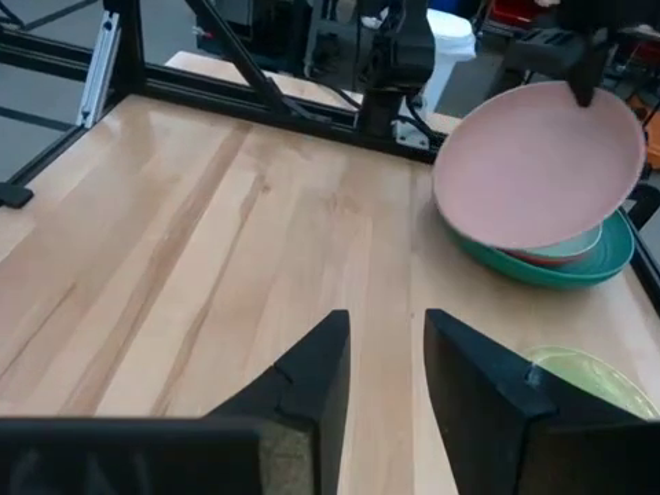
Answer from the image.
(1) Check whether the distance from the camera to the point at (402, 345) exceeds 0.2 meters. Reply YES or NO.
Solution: YES
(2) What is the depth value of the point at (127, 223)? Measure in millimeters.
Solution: 461
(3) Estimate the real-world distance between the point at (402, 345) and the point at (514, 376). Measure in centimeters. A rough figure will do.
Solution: 35
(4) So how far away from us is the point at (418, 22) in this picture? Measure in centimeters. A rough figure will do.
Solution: 56
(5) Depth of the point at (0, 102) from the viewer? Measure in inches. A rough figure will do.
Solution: 84
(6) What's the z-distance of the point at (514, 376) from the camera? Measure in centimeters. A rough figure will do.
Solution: 7
